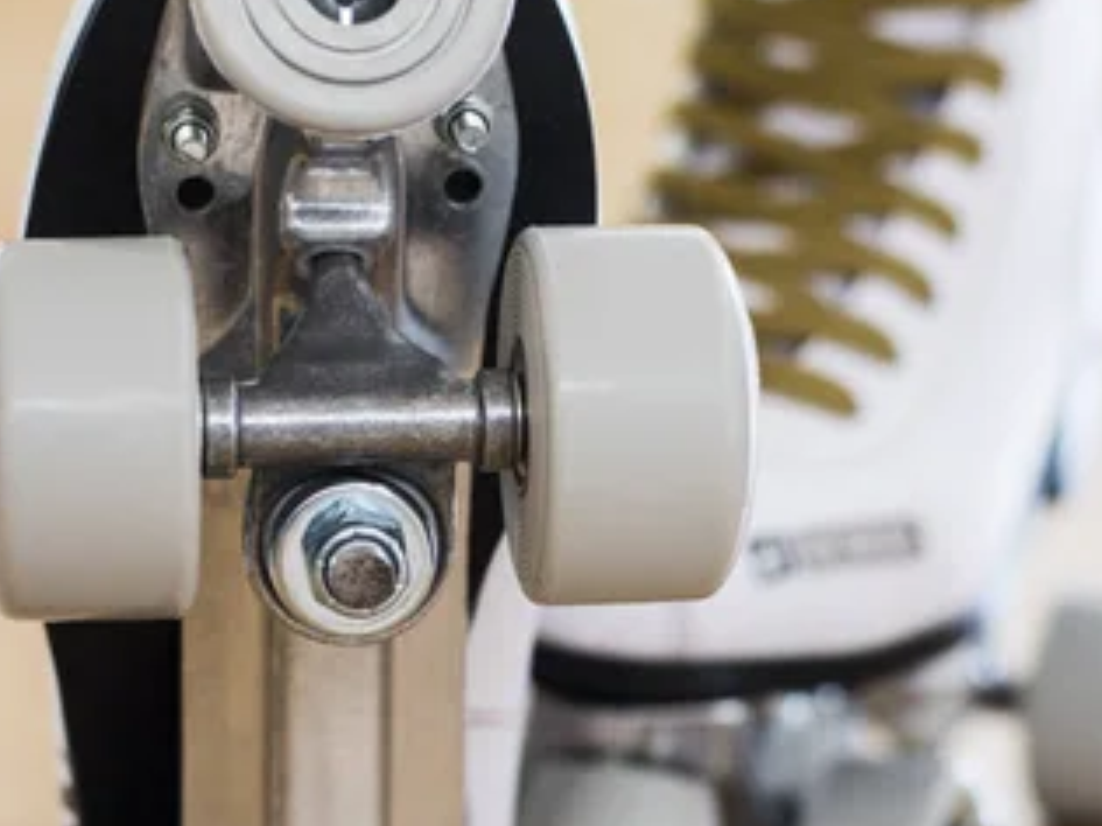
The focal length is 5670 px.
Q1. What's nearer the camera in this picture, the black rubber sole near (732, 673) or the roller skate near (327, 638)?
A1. The roller skate is in front.

